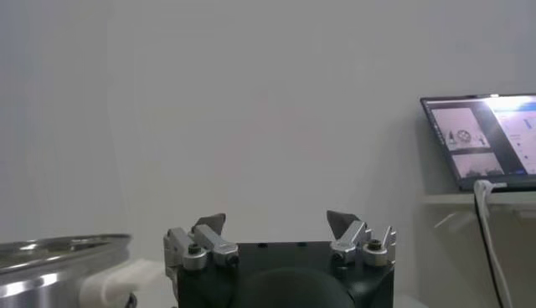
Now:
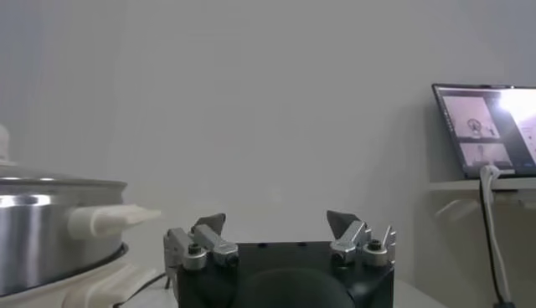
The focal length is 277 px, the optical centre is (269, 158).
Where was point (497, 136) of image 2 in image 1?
[487, 146]
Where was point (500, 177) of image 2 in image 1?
[493, 190]
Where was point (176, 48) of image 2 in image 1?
[166, 77]
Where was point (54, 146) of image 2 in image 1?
[49, 184]
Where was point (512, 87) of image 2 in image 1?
[496, 95]
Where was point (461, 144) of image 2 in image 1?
[453, 156]
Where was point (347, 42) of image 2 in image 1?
[335, 61]
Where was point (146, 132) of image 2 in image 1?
[141, 163]
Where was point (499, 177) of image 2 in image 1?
[492, 190]
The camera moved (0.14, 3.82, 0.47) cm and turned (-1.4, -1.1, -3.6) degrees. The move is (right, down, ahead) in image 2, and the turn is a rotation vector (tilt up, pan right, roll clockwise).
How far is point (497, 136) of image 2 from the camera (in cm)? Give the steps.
In image 1: (487, 146)
Lens distortion: small
Corrected for the turn = (487, 146) rotated by (1.4, 1.1, 3.6) degrees = (496, 153)
Shift in y = 153 − 136 = 17 px
Pixels from centre = 153 − 158 = -5 px
Depth = (focal length × move down − pixels from centre × move ahead) ÷ shift = (277 × 3.82 − (-5) × 0.47) ÷ 17 = (1058.14 − (-2.35)) ÷ 17 = 1060.49 ÷ 17 = 62.4 cm
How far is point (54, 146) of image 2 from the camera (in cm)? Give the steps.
In image 1: (49, 184)
Lens distortion: small
Corrected for the turn = (49, 184) rotated by (1.4, 1.1, 3.6) degrees = (57, 163)
Shift in y = 163 − 146 = 17 px
Pixels from centre = 163 − 158 = 5 px
Depth = (focal length × move down − pixels from centre × move ahead) ÷ shift = (277 × 3.82 − 5 × 0.47) ÷ 17 = (1058.14 − 2.35) ÷ 17 = 1055.79 ÷ 17 = 62.1 cm
